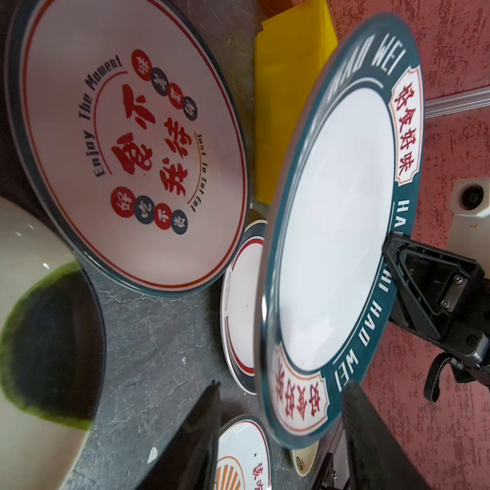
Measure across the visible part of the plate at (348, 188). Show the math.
Actual size ≈ 15.8 cm
Edge pixels: (285, 446), (391, 15)
Apparent size = √((391 - 285)² + (446 - 15)²) = 444 px
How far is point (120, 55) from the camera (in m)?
0.18
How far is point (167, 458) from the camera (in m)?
0.07
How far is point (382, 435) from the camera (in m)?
0.07
